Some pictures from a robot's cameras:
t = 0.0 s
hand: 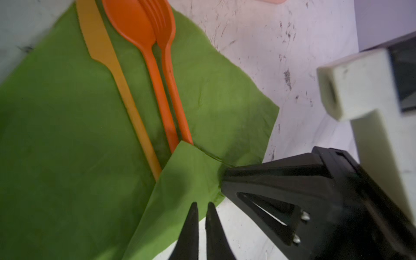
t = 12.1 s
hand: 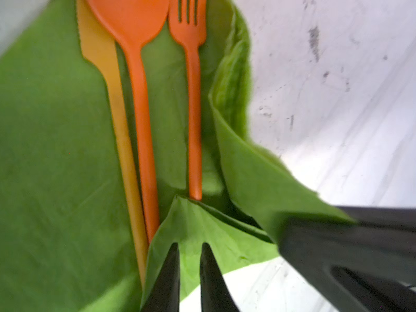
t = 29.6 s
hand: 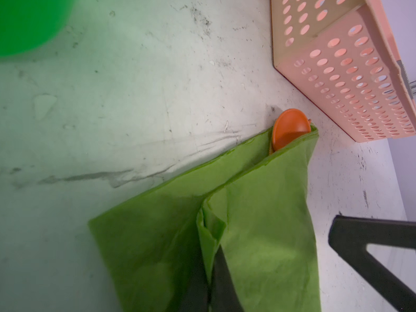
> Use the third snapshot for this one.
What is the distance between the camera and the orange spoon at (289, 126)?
Approximately 0.15 m.
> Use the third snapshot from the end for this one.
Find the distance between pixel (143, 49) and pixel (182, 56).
Approximately 0.03 m.
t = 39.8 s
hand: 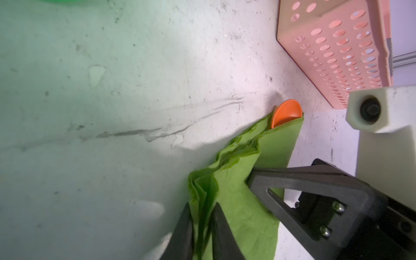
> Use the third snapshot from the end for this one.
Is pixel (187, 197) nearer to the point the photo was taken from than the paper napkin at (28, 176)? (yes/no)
No.
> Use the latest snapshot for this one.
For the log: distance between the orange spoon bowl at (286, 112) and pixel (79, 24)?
Approximately 0.17 m.
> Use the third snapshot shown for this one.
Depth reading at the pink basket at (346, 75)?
Approximately 0.18 m.
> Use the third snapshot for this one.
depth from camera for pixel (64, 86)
Approximately 0.08 m.
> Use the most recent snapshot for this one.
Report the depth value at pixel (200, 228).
Approximately 0.08 m.
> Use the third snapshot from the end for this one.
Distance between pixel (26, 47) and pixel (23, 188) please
Approximately 0.05 m.
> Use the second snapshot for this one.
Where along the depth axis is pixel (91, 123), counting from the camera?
Approximately 0.08 m.
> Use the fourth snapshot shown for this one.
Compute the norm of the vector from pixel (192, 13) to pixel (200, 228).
Approximately 0.14 m.
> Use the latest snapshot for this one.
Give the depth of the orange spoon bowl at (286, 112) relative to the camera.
Approximately 0.16 m.
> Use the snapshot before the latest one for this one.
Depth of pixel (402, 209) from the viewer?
Approximately 0.46 m.
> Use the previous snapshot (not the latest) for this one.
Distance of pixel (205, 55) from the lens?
Approximately 0.13 m.
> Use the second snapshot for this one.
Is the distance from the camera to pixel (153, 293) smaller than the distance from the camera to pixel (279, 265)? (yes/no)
Yes.
